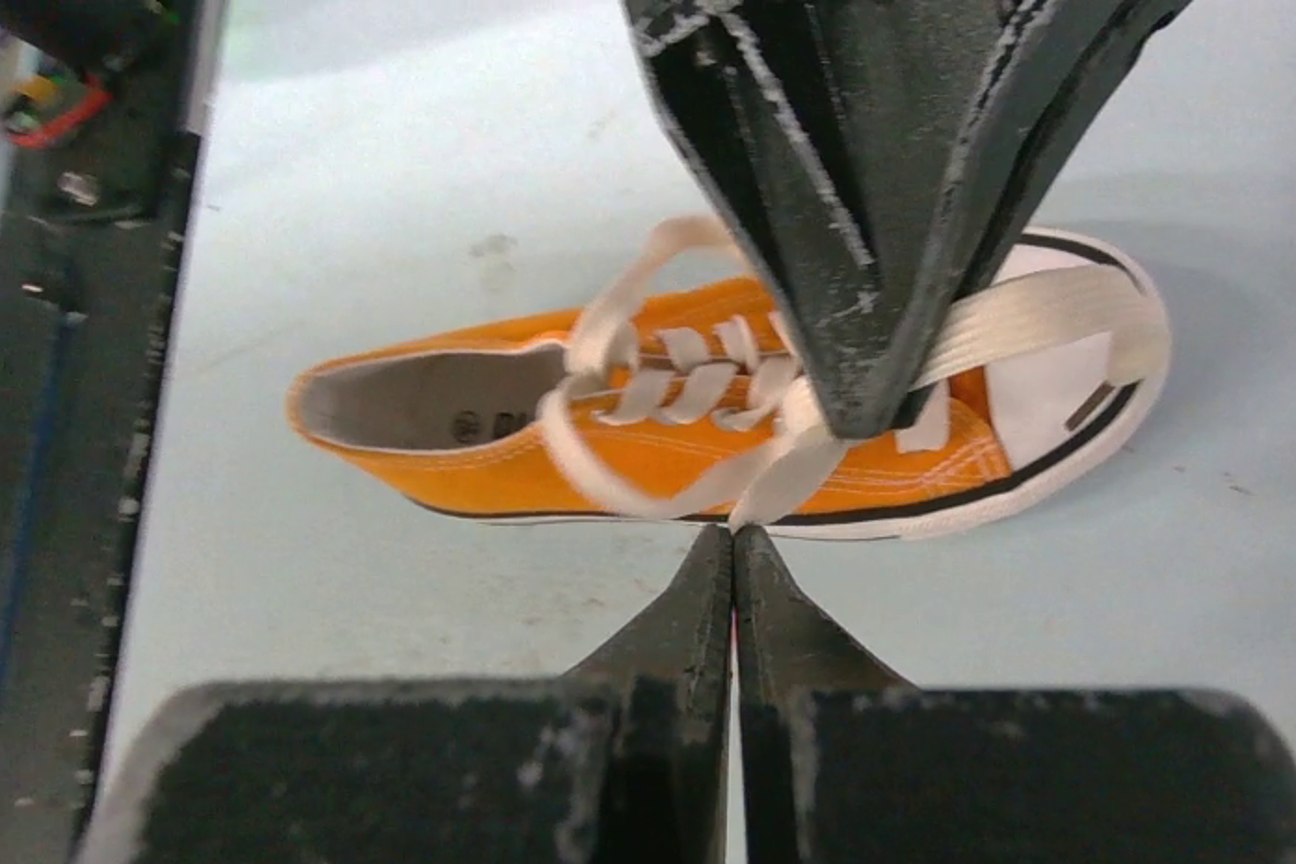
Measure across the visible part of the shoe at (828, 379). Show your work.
Actual size ≈ 23.8 cm
Opposite edges: (325, 363), (1160, 391)
Apparent size = √((1160 - 325)² + (391 - 363)²) = 835 px
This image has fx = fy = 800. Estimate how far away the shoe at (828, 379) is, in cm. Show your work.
Distance = focal length · actual size / apparent size = 800 · 23.8 / 835 = 22.8 cm
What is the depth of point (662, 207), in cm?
29.6
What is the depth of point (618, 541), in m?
0.281
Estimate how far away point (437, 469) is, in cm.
23.9
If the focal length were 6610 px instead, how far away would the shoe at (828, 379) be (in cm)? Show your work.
Distance = focal length · actual size / apparent size = 6610 · 23.8 / 835 = 188.4 cm
